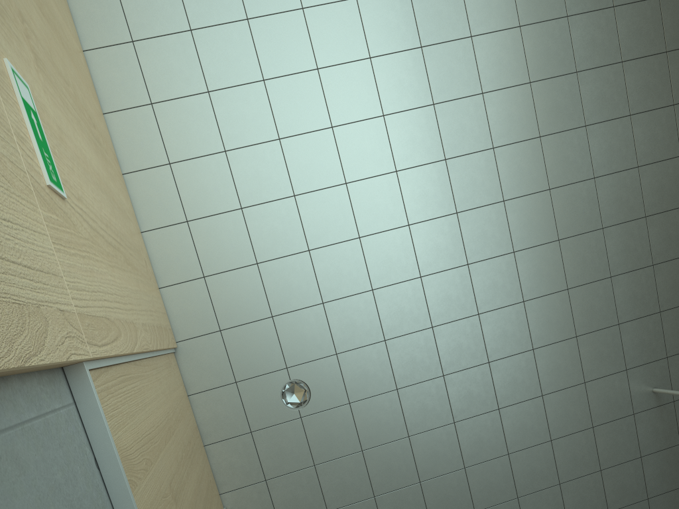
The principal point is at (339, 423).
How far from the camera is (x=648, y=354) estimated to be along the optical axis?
3.91m

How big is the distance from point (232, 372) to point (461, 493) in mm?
1719

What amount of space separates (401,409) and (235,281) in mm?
1307

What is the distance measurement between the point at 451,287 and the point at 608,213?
1184 mm

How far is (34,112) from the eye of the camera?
1.49 metres

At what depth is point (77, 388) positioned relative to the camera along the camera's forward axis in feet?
4.49

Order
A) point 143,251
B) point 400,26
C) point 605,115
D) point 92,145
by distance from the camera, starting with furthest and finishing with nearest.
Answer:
point 605,115, point 400,26, point 143,251, point 92,145

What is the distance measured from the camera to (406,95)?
11.1ft

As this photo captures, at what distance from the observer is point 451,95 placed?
11.2 feet

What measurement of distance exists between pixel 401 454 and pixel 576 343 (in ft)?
4.63

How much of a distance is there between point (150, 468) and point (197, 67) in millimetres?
2537

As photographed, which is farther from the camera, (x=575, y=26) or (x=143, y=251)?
(x=575, y=26)

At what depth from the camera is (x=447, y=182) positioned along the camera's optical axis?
3493 mm

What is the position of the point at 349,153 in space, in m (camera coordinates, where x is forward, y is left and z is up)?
(3.36, -0.06, 1.61)

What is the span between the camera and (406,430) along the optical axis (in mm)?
3679

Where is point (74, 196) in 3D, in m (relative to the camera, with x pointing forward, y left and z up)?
(1.72, 0.81, 0.69)

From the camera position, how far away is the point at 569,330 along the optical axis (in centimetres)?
378

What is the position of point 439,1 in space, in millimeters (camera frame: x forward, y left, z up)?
(3331, -594, 2493)

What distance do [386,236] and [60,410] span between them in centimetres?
265

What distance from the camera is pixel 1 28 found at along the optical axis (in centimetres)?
144

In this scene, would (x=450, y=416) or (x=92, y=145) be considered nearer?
(x=92, y=145)

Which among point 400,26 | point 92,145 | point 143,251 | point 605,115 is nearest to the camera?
point 92,145
